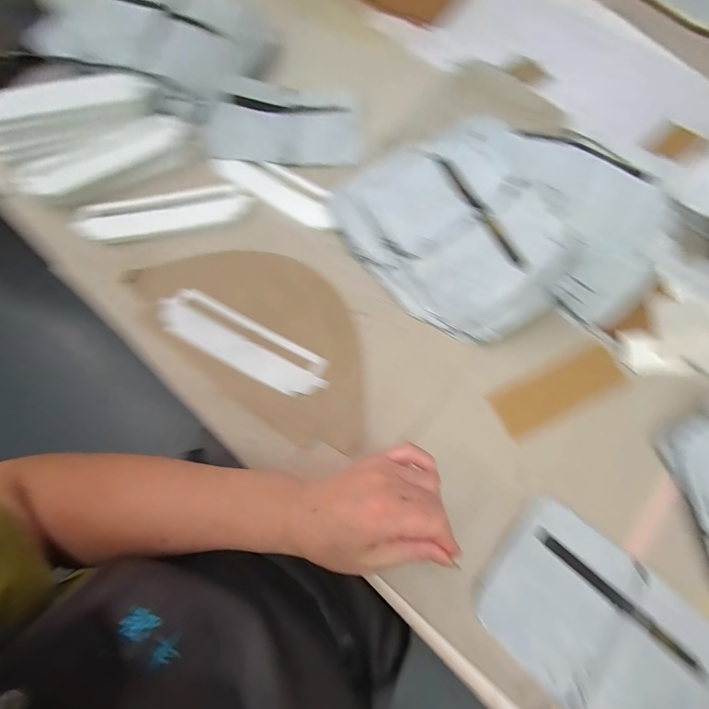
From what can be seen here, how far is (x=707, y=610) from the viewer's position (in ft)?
0.976

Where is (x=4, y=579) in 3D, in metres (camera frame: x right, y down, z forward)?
(-0.194, 0.125, 0.191)

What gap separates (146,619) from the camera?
0.199m

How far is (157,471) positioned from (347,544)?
0.167 metres

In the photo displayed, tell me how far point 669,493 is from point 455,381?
22.3cm

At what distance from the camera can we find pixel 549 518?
32.0 centimetres

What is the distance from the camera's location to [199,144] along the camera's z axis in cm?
42.4

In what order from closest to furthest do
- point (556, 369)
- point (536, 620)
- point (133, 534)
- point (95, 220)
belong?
point (133, 534) → point (536, 620) → point (556, 369) → point (95, 220)

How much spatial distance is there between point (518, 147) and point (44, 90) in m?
0.610

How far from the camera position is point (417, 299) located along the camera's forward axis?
374 millimetres

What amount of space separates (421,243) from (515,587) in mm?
339

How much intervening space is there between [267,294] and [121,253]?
0.181 metres

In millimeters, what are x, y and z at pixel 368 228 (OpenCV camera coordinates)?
(16, -144, 391)

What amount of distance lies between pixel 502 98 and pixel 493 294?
29.0cm

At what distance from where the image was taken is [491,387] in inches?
13.96

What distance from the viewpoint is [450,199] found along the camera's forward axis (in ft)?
1.206

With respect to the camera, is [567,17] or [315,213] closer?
[315,213]

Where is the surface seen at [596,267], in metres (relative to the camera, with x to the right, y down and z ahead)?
(0.264, -0.095, 0.376)

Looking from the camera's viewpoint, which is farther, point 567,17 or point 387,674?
point 567,17

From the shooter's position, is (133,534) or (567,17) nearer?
(133,534)

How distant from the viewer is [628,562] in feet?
1.024

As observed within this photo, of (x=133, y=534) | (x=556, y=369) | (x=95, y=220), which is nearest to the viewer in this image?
(x=133, y=534)

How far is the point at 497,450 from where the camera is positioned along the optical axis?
341mm
